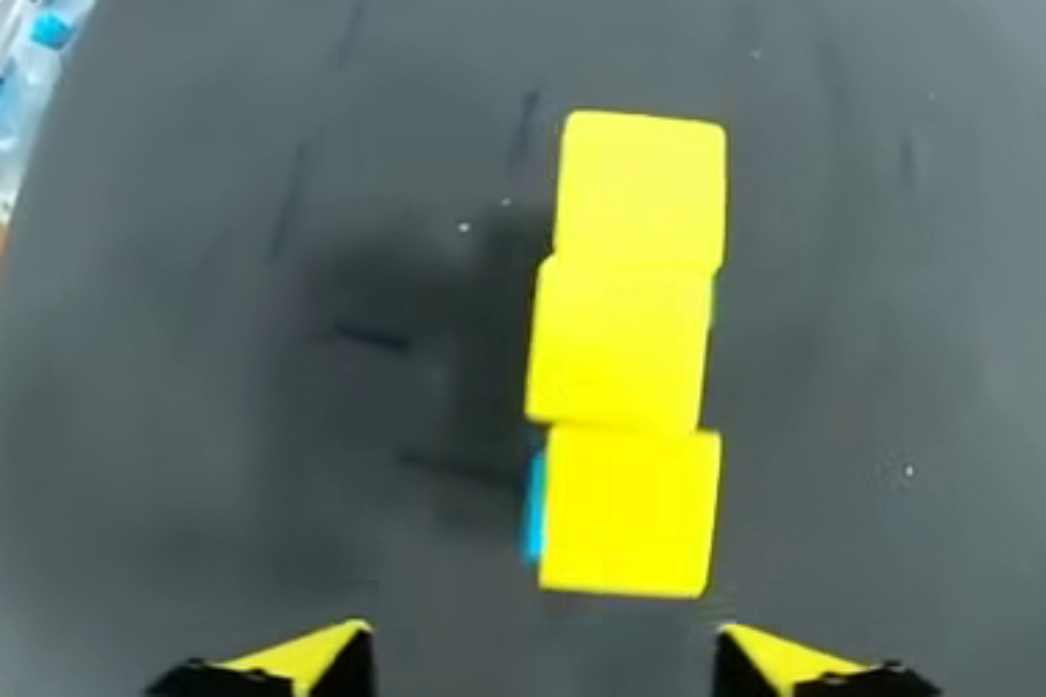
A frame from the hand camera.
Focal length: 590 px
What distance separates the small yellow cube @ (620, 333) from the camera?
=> 4.1 inches.
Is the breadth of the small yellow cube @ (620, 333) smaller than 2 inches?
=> yep
